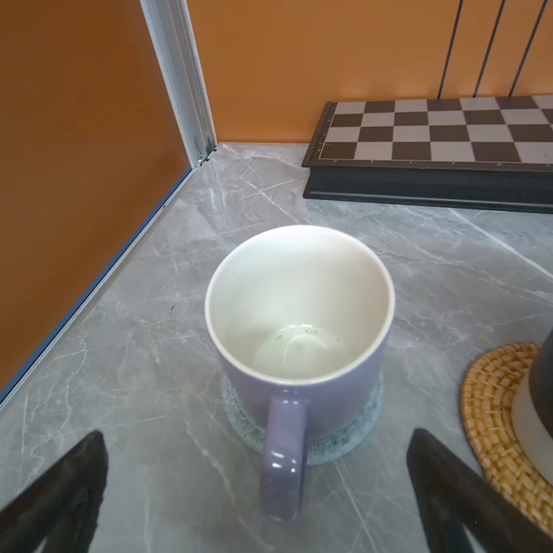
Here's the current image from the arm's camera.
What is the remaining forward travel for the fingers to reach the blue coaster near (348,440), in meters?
~0.057 meters
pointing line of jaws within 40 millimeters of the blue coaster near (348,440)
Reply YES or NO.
NO
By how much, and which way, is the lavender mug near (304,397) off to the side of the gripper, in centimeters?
Right 1.9 centimeters
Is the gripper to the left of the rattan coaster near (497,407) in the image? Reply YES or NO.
YES
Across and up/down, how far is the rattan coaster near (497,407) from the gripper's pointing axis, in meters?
Right 0.142 meters, then down 0.060 meters
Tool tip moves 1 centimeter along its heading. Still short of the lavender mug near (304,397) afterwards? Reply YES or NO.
YES
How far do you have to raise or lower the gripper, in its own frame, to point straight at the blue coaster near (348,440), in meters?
Down 0.075 meters
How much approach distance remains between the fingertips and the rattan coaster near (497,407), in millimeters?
~65 millimeters
